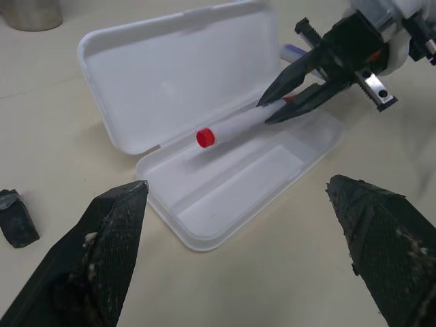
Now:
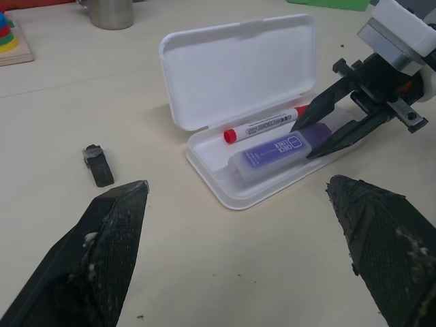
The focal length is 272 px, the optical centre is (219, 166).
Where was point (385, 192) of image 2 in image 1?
on the gripper
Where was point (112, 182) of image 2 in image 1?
[37, 238]
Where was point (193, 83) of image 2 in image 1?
[133, 94]
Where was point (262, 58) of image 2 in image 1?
[217, 55]
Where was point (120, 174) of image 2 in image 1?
[47, 224]
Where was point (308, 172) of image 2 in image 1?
[285, 186]
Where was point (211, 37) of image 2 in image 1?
[148, 34]
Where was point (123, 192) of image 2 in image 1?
on the gripper
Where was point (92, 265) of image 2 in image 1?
on the gripper
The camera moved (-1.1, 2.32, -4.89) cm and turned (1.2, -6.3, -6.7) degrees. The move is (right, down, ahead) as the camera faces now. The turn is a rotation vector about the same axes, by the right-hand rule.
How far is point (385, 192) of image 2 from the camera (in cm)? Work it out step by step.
In image 1: it moves with the camera, so can't triangulate
Depth ≈ 7.8 cm
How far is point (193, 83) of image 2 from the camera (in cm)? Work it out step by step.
In image 1: (133, 94)
Lens distortion: small
Without the rotation = (133, 94) rotated by (-1.2, 6.3, 6.7) degrees = (173, 94)
Parallax in x = 173 − 193 = -20 px
Pixels from centre = 173 − 219 = -46 px
Depth = (focal length × move right − pixels from centre × move ahead) ÷ parallax = (272 × (-1.1) − (-46) × (-4.89)) ÷ (-20) = (-299.2 − 224.94) ÷ (-20) = -524.14 ÷ (-20) = 26.2 cm
